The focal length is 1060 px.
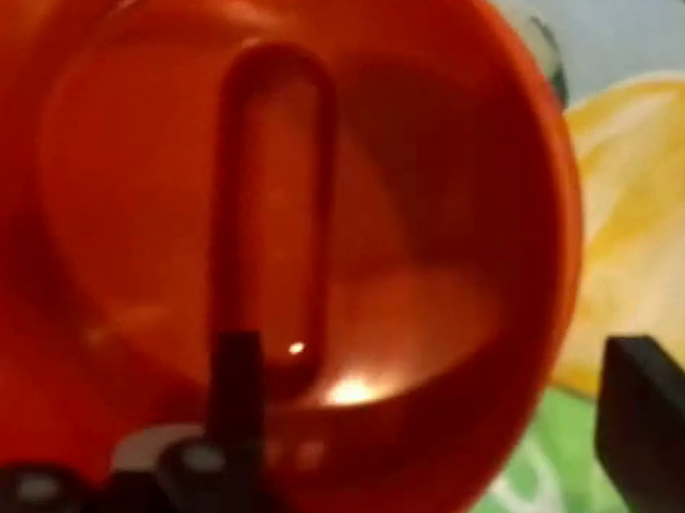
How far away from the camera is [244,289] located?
8.93 inches

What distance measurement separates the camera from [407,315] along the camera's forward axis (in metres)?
0.225

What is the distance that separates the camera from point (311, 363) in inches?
9.00

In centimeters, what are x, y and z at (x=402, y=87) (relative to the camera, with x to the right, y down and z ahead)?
(1.2, -3.4, 22.0)

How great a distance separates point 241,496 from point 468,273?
0.116 m

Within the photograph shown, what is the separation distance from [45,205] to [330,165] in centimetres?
6.1

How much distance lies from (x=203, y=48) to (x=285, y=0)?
0.019 meters

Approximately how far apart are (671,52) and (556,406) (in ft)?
0.265

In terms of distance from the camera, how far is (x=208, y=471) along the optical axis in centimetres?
11.9

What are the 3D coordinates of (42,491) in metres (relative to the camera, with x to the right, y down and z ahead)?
(-0.032, 0.025, 0.111)

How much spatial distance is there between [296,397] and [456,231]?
49mm

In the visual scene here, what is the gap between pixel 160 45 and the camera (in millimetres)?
219

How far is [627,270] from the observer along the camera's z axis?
243mm

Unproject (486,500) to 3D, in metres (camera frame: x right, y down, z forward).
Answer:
(0.031, 0.053, 0.235)

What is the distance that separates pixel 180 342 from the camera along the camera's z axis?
0.229 metres

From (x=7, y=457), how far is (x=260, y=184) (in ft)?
0.249

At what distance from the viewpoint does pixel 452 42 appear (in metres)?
0.216

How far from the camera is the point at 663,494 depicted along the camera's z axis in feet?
0.490
